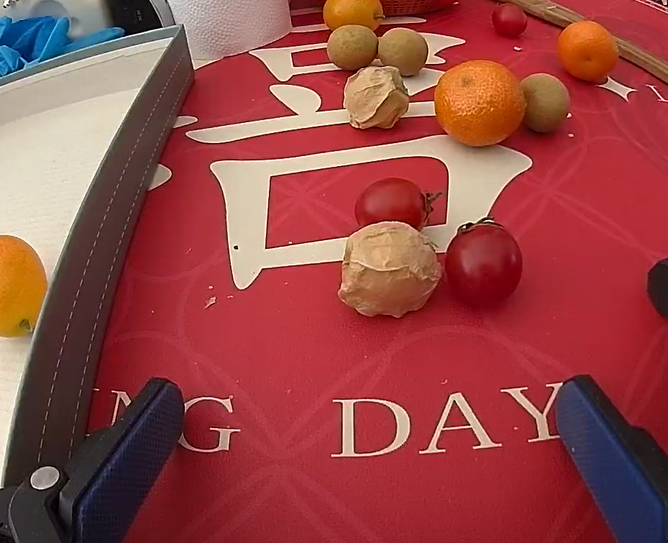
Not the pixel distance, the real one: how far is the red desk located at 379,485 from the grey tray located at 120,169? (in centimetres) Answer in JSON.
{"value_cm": 13.6}
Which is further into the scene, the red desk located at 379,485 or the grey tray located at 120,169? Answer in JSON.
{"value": "grey tray"}
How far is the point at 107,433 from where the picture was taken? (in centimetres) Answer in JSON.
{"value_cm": 8.2}
